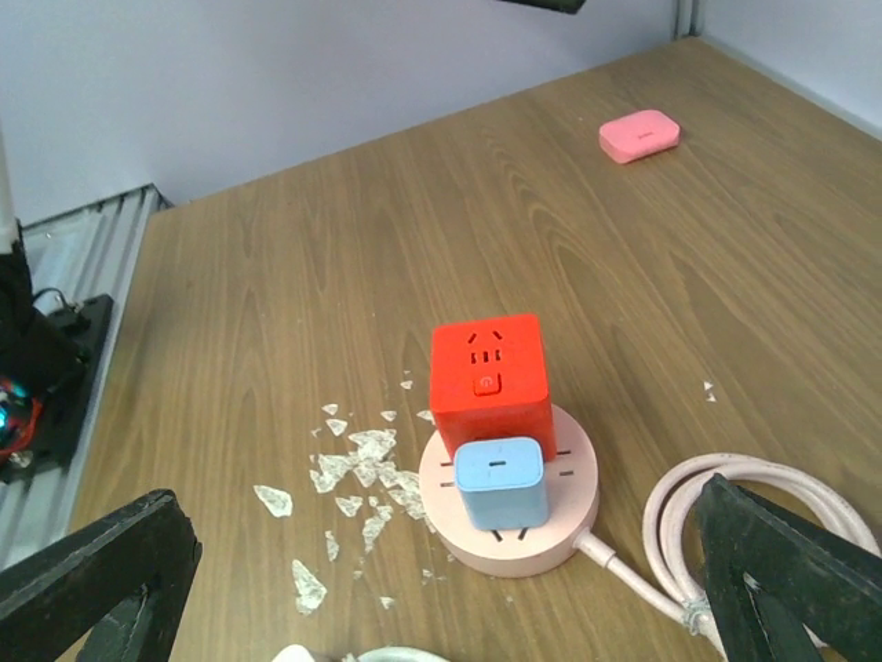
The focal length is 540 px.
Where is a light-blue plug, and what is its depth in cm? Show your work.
Location: (498, 472)
Opposite edges: (458, 489), (543, 480)
Apparent size = sqrt((543 - 458)^2 + (489 - 480)^2) = 85 px
Actual size ≈ 4.0 cm
Distance from the camera = focal length * actual size / apparent size = 540 * 4.0 / 85 = 25.4 cm
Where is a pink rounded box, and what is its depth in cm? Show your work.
Location: (641, 134)
Opposite edges: (602, 147), (675, 122)
Apparent size = sqrt((675 - 602)^2 + (147 - 122)^2) = 77 px
Actual size ≈ 7.1 cm
Distance from the camera = focal length * actual size / apparent size = 540 * 7.1 / 77 = 49.8 cm
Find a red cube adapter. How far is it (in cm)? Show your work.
Location: (488, 382)
Opposite edges: (431, 402), (547, 386)
Apparent size = sqrt((547 - 431)^2 + (402 - 386)^2) = 117 px
Actual size ≈ 5.8 cm
Distance from the camera = focal length * actual size / apparent size = 540 * 5.8 / 117 = 26.8 cm
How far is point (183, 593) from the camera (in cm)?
9.2
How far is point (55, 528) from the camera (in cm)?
37.7
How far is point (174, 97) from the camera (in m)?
0.62
